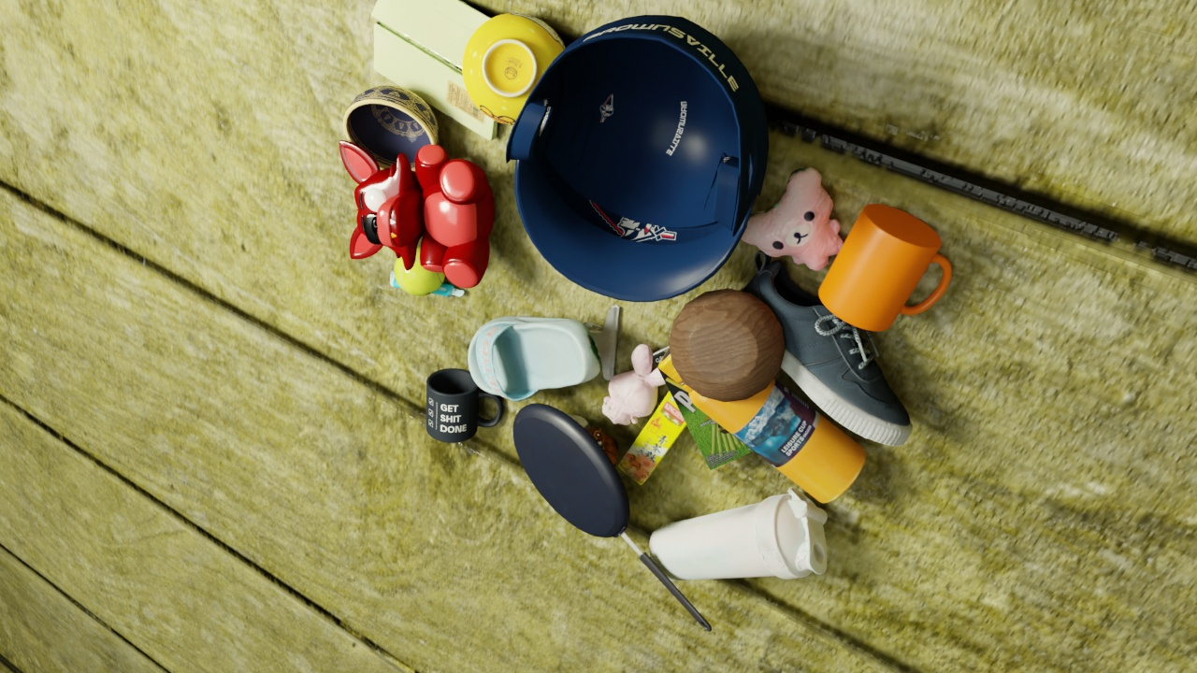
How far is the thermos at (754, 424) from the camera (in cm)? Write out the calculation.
Edge pixels: (666, 356), (843, 492)
Actual size across the view: about 24.0 cm
Size in pixels = sqrt((843 - 666)^2 + (492 - 356)^2) = 223 px
Focal length: about 860 px
Depth = focal length * actual size / size in pixels = 860 * 24.0 / 223 = 92.6 cm
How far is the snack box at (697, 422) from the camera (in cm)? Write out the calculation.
Edge pixels: (654, 352), (738, 458)
Actual size across the view: about 15.4 cm
Size in pixels = sqrt((738 - 654)^2 + (458 - 352)^2) = 135 px
Depth = focal length * actual size / size in pixels = 860 * 15.4 / 135 = 98.1 cm
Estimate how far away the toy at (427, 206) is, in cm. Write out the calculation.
Edge pixels: (356, 212), (495, 212)
Actual size across the view: about 16.7 cm
Size in pixels = 495 - 356 = 139 px
Depth = focal length * actual size / size in pixels = 860 * 16.7 / 139 = 103.3 cm
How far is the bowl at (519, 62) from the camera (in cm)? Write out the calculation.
Edge pixels: (538, 19), (477, 108)
Actual size across the view: about 11.4 cm
Size in pixels = sqrt((538 - 477)^2 + (108 - 19)^2) = 108 px
Depth = focal length * actual size / size in pixels = 860 * 11.4 / 108 = 90.8 cm
